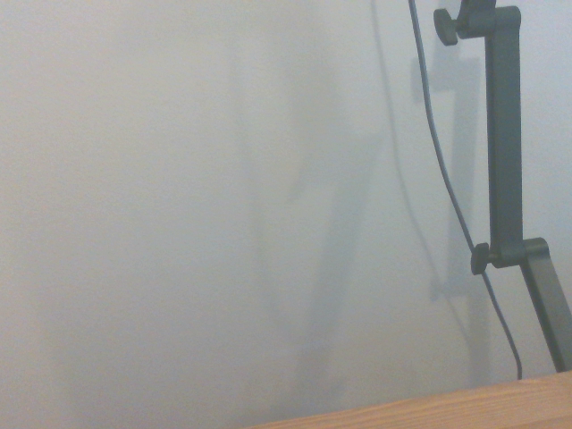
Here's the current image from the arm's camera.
What's farther from the viewpoint: the spot at pixel column 20, row 113 or the spot at pixel column 236, row 259? the spot at pixel column 236, row 259
Judging from the image, how far is the spot at pixel column 509, row 42 from the spot at pixel column 236, row 259? 395 mm
What's the distance from my viewpoint to the spot at pixel column 335, row 164? 662 mm
What's the range from the camera to the spot at pixel column 509, row 42? 493 mm
What's the depth of the spot at pixel column 133, row 361 in this frame? 733 mm
Distance of the spot at pixel column 263, row 346 from the lens? 756 mm
How far is the spot at pixel column 466, row 105 from where the picture was taken? 655 mm
